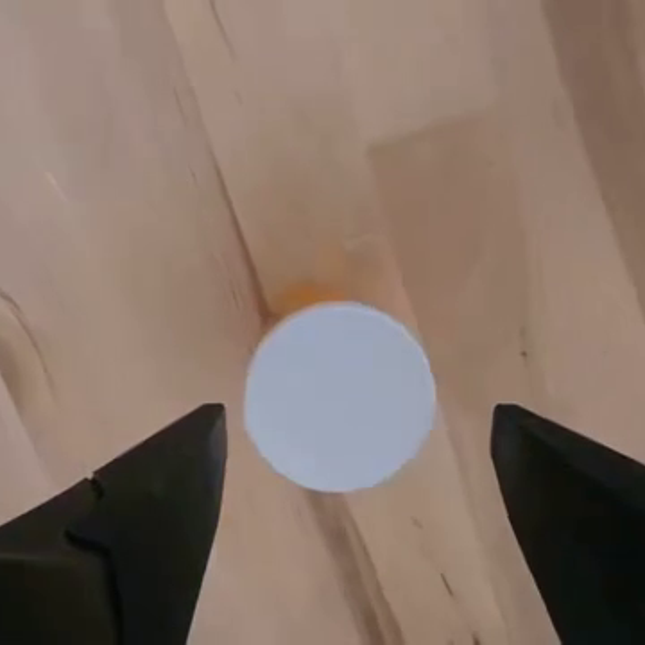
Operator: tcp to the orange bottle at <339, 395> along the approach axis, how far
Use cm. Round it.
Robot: 3
